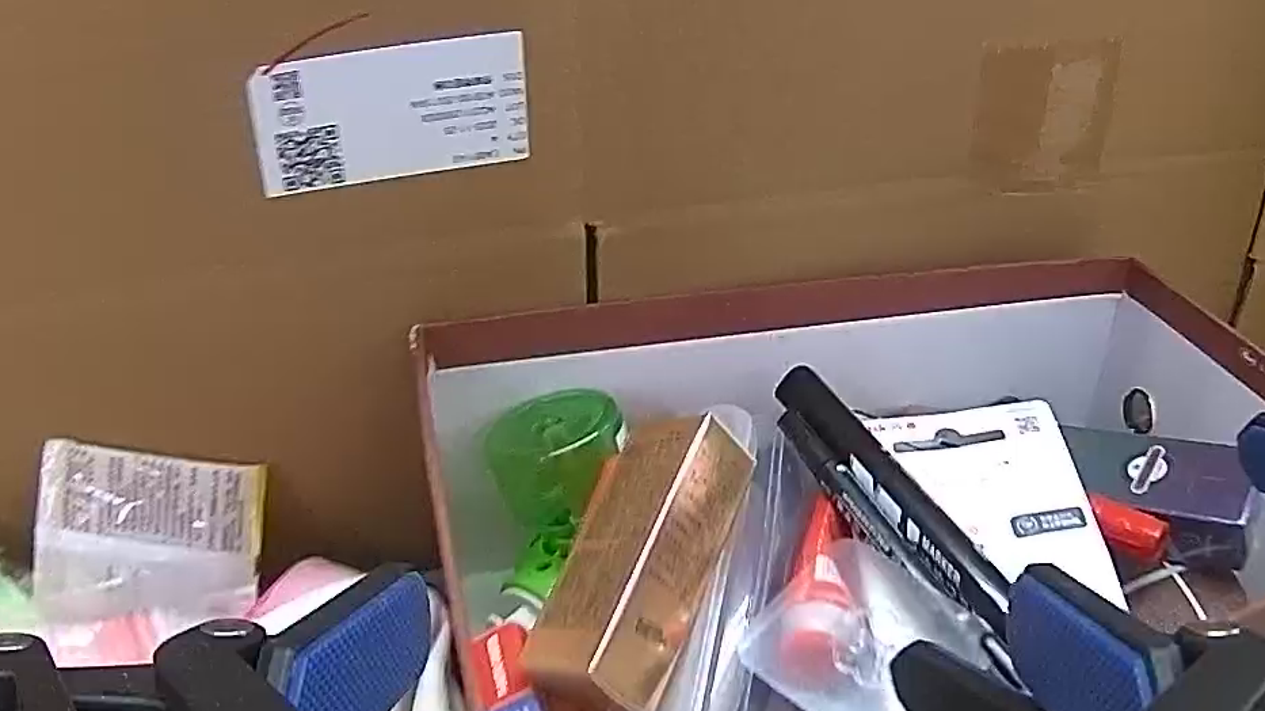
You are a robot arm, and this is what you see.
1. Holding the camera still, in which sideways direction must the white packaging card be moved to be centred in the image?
Left.
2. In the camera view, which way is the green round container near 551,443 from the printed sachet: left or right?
Right.
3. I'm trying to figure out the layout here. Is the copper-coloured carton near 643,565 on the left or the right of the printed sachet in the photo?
Right.
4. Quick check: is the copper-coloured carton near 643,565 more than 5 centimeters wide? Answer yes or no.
No.
